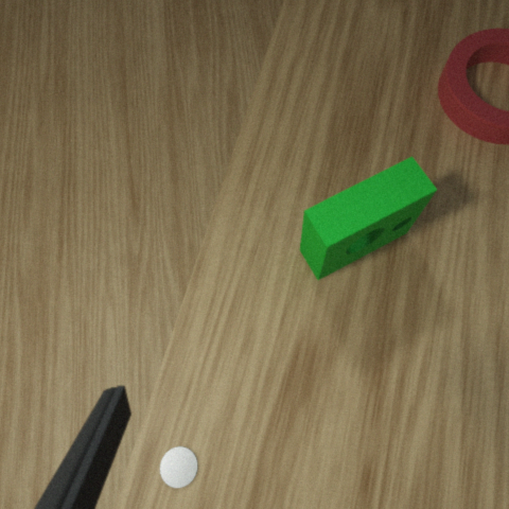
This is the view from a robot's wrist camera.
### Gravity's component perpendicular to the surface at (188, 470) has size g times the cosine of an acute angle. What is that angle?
0 degrees.

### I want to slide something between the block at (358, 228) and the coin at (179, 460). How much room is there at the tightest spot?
15.4 centimeters.

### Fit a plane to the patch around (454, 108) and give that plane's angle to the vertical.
0 degrees.

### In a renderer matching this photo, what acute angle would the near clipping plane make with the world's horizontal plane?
20 degrees.

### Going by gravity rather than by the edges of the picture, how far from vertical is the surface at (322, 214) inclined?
90 degrees.

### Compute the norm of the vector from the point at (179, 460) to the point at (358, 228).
20.0 centimeters.

